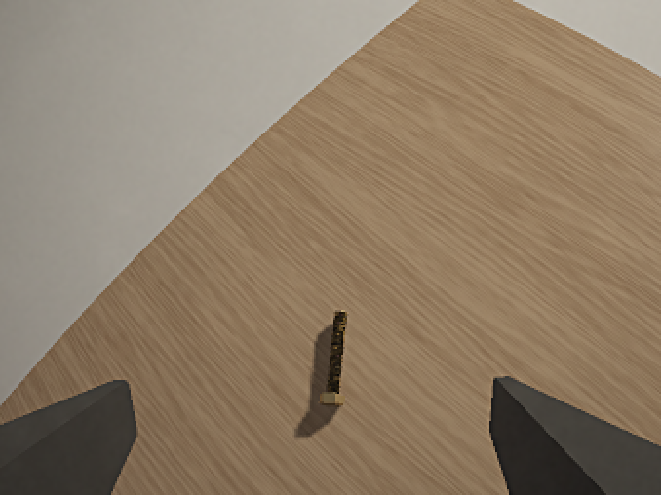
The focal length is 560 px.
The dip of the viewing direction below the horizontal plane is 60°.
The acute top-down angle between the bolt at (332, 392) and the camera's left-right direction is 83°.
